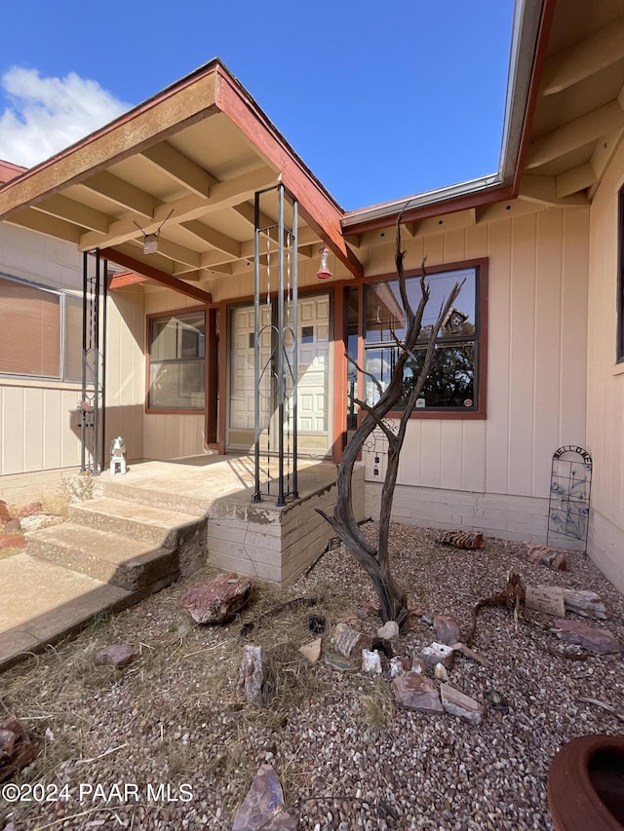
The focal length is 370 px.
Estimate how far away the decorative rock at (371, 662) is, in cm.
165.5
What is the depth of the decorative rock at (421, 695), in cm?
147.1
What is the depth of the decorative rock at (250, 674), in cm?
153.9
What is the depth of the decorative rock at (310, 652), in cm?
173.9
